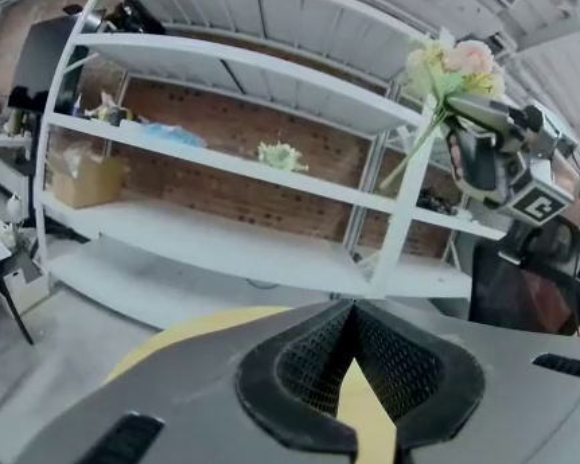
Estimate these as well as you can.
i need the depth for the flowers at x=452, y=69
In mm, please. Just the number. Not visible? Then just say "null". 144
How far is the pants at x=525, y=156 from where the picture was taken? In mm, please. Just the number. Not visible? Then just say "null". null
